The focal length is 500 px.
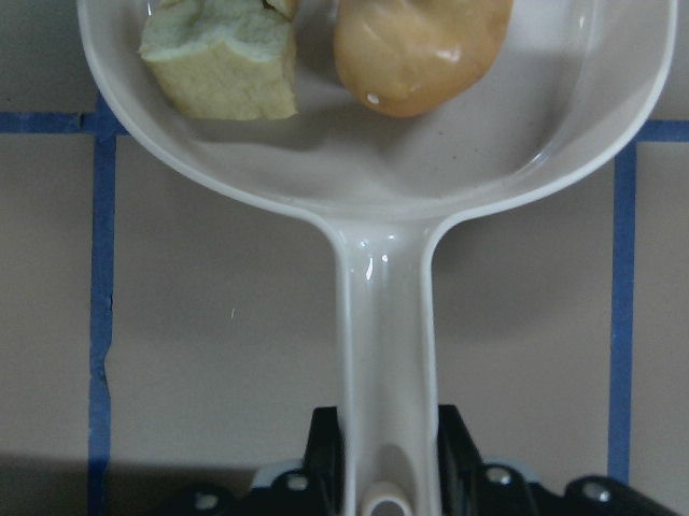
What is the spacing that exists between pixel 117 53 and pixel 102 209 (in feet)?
0.239

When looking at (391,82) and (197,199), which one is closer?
(391,82)

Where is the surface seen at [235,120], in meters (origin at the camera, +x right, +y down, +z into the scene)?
(-0.049, -0.061, 0.222)

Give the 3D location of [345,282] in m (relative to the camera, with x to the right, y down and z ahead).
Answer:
(-0.001, 0.008, 0.158)

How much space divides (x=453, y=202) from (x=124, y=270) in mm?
153

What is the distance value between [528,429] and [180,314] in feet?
0.554

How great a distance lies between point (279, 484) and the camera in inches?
4.44

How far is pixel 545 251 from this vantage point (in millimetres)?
231

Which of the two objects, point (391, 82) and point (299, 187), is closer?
point (391, 82)

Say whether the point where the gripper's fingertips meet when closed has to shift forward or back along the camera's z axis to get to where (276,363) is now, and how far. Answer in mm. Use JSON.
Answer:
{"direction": "forward", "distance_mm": 70}

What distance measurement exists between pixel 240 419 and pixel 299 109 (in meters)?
0.144

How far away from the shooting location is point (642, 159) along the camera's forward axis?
0.232 metres

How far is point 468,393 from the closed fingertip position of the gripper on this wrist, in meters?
0.084

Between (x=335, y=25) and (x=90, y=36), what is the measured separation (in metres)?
0.100

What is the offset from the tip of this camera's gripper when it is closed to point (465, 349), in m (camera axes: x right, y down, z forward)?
(0.043, -0.015, 0.071)

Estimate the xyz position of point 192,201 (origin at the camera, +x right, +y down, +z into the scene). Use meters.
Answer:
(-0.071, -0.026, 0.231)

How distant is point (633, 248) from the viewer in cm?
23.1

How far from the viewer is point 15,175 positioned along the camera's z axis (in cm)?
23.1

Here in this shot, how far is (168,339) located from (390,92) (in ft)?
0.480

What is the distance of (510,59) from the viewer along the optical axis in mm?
223

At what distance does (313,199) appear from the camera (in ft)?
0.713

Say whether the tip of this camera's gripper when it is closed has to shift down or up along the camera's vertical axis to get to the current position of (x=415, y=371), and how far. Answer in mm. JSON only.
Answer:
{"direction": "up", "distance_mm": 24}

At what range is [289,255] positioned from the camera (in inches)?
9.09

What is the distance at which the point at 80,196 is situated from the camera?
9.10 inches
